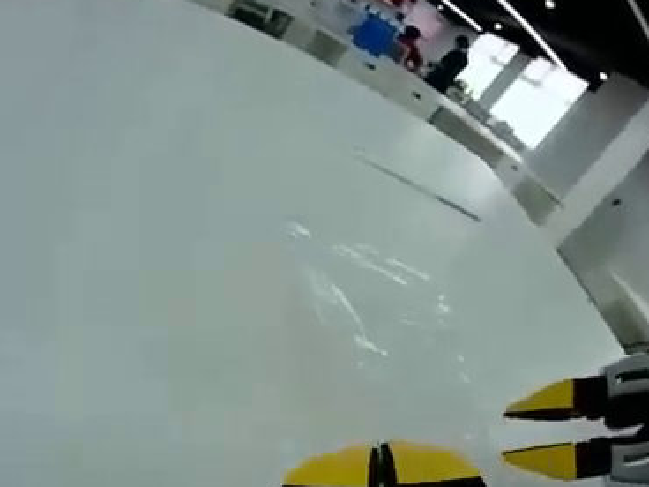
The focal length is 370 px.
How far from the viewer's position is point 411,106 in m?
2.374

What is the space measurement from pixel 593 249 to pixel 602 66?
2.635m

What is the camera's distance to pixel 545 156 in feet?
12.777

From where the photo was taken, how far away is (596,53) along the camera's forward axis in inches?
139.50

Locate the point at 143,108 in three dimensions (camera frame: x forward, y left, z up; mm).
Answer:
(326, 184, 136)

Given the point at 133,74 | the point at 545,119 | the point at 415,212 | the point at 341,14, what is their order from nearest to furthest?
the point at 133,74, the point at 415,212, the point at 341,14, the point at 545,119

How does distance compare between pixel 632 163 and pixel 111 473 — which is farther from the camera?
pixel 632 163

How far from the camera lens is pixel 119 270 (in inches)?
7.50

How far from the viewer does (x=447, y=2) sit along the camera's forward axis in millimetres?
5422

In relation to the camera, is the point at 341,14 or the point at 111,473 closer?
the point at 111,473

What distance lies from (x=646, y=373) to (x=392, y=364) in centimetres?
17.5

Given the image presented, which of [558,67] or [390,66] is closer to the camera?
[390,66]

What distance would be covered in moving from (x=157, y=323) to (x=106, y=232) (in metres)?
0.072

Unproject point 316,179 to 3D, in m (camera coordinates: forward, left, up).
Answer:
(0.402, 0.009, 0.070)

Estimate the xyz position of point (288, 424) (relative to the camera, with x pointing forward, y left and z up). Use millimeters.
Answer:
(176, 21, -92)

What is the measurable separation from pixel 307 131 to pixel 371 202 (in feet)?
0.482

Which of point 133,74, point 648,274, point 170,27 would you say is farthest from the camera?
point 648,274

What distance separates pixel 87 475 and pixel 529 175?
360.3 cm

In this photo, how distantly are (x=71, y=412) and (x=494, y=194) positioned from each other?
0.983 meters

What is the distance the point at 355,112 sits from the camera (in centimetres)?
72.2

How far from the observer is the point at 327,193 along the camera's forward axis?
38.9 cm

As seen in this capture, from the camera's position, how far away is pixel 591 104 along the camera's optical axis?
345.4cm

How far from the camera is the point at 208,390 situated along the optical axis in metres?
0.169
